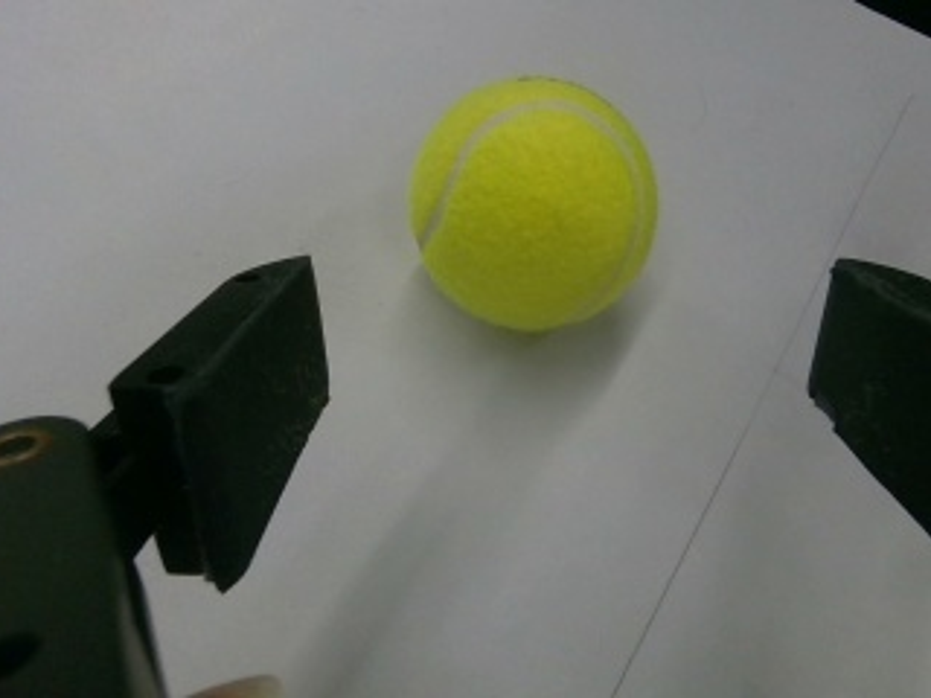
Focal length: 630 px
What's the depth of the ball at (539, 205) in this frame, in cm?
14.3
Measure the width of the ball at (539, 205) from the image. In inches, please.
2.5
